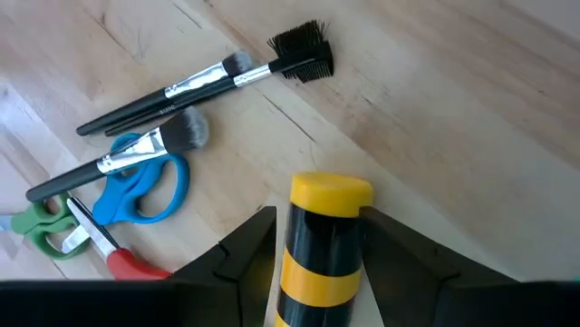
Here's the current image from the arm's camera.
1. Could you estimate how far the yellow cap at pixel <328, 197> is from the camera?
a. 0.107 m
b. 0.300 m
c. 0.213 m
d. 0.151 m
a
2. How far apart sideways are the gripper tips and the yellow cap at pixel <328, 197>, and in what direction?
right by 0.003 m
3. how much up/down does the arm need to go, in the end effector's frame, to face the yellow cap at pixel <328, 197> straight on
up by 0.008 m
